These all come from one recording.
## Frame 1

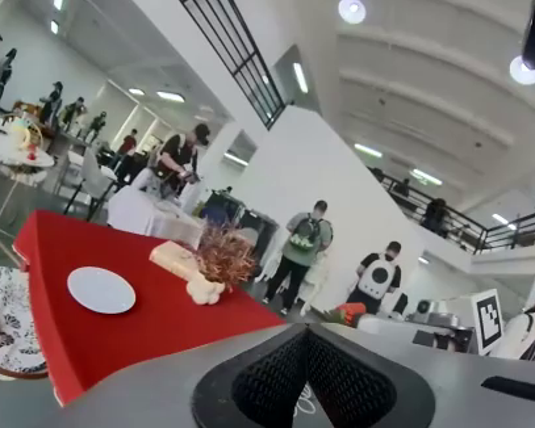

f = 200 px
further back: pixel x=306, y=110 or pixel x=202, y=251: pixel x=306, y=110
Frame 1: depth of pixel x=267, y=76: 378 cm
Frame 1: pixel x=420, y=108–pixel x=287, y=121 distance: 382 cm
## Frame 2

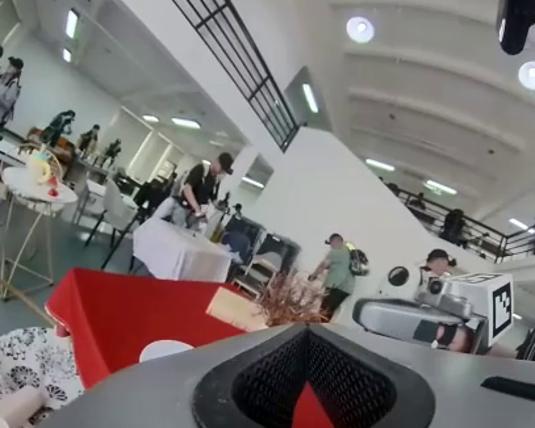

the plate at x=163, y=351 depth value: 34 cm
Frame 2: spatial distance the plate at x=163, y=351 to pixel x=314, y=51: 559 cm
